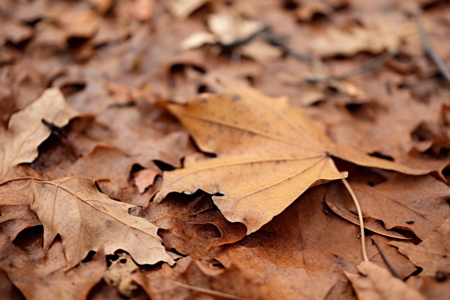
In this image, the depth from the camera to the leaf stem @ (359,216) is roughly 0.19 metres.
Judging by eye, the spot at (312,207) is 0.20 metres from the camera.
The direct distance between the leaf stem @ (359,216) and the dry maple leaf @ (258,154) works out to 0.05 metres.
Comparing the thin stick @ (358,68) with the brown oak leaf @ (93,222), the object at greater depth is the thin stick.
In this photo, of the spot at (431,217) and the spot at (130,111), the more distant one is the spot at (130,111).
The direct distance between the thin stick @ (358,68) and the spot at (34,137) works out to 0.21 metres.
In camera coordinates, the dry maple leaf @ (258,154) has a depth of 0.21 metres.
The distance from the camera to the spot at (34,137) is 0.21 metres.
